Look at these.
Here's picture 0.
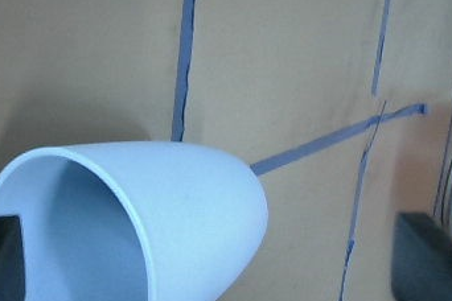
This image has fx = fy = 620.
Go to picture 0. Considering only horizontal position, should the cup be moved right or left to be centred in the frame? right
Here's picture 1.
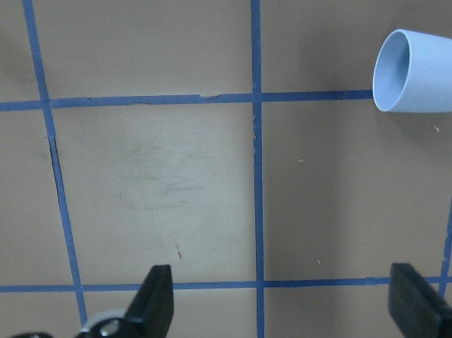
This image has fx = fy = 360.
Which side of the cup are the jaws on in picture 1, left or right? left
